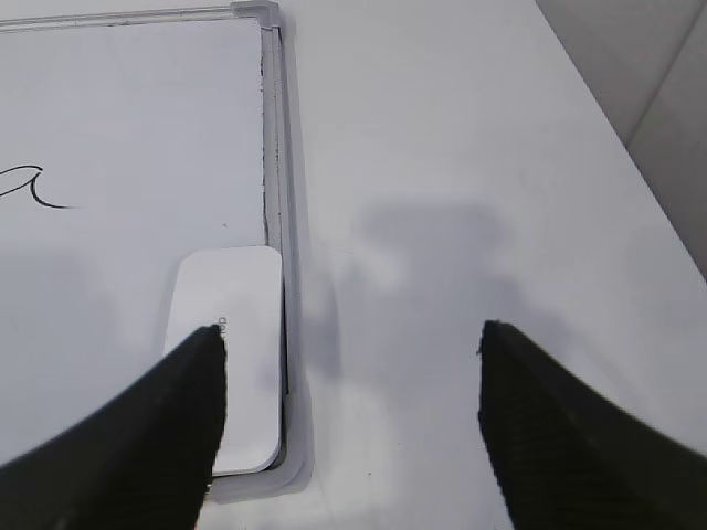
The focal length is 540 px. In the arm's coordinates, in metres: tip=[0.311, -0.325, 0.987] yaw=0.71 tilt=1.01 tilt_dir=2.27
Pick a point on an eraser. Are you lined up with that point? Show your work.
Eraser: at (238, 332)
Going straight down, the gripper lands at: (338, 500)
Gap right in the image ≈ -0.055 m
Gap up in the image ≈ 0.076 m
Image right, in the arm's axes = (cos(yaw), sin(yaw)) = (cos(0.71), sin(0.71)) = (0.758, 0.652)
Image up, in the arm's axes = (-sin(yaw), cos(yaw)) = (-0.652, 0.758)
Move = gap right × image right + gap up × image up = -0.055 × (0.758, 0.652) + 0.076 × (-0.652, 0.758) = (-0.091, 0.022) m
Goal = tip + move = (0.311, -0.325) + (-0.091, 0.022) = (0.220, -0.303) m
Length of the move = √((-0.091)² + 0.022²) = 0.094 m
Lined up (within 0.02 m)? 0.094 ≥ 0.02, so no
